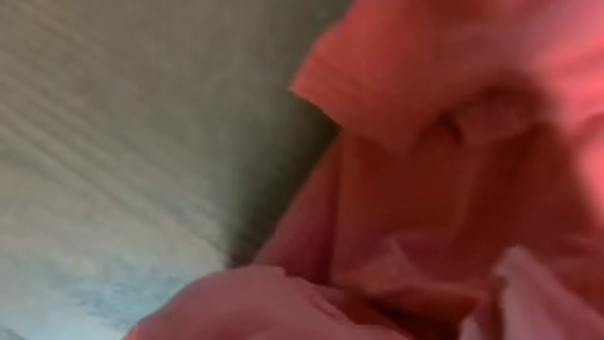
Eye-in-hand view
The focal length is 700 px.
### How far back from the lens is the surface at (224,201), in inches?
It's roughly 12.1 inches from the lens.

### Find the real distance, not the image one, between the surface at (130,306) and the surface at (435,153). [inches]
Around 5.8 inches, point to point.

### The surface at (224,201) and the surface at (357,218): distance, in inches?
That's roughly 2.3 inches.

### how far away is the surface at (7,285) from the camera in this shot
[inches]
Maybe 11.6 inches.

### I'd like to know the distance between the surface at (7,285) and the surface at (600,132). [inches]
That's roughly 10.4 inches.

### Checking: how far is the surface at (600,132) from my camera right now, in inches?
The depth is 12.1 inches.

